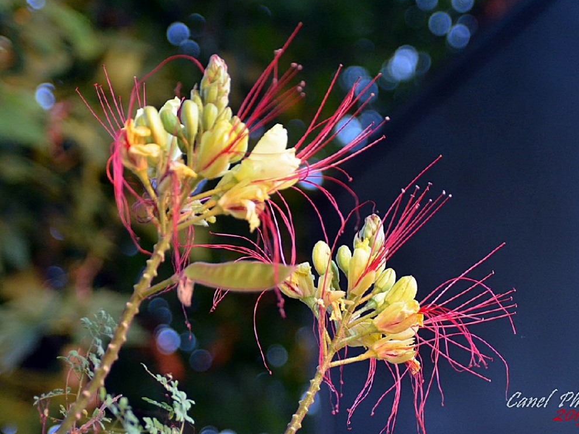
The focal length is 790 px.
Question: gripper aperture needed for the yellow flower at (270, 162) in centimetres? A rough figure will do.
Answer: ~3 cm

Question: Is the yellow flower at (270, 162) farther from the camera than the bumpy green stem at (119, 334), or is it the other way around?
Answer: The yellow flower

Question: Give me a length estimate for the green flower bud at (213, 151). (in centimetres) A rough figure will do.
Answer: ~3 cm

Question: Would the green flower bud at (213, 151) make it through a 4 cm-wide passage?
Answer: Yes

